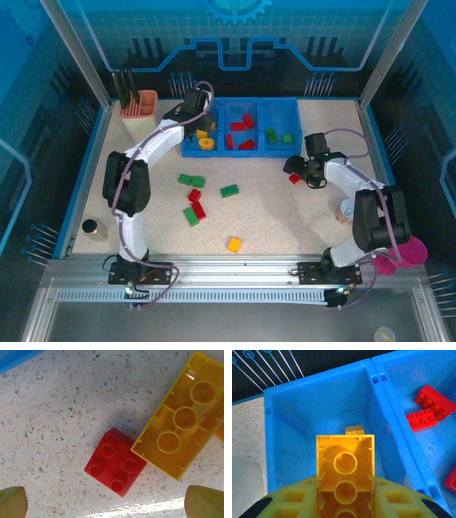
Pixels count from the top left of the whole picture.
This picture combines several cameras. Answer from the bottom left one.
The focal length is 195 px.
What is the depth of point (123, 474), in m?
0.122
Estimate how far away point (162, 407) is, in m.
0.110
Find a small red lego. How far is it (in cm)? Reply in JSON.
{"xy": [115, 468], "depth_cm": 12.2}
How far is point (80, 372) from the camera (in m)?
0.141
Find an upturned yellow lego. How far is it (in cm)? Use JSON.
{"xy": [188, 429], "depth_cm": 10.4}
